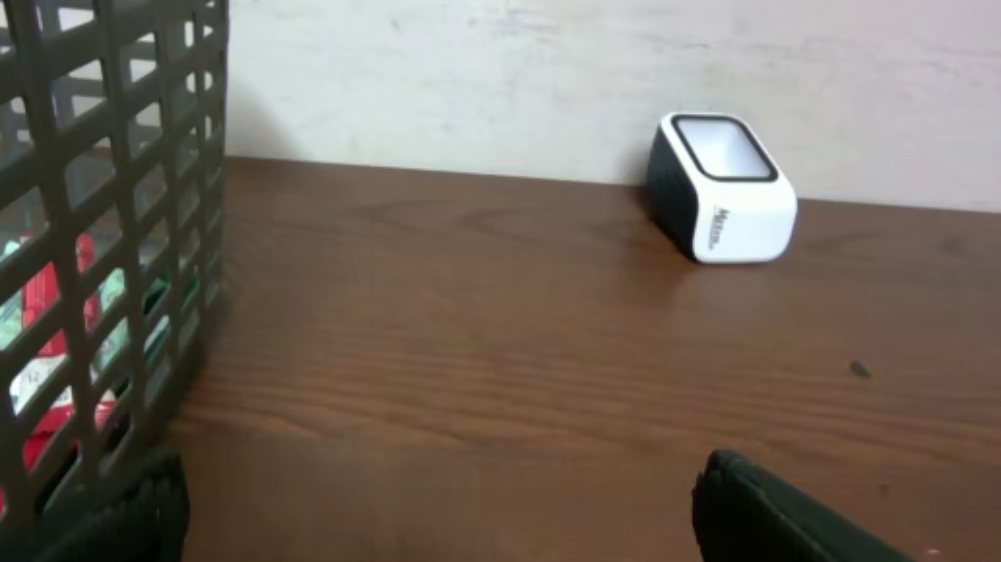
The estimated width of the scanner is twelve centimetres.
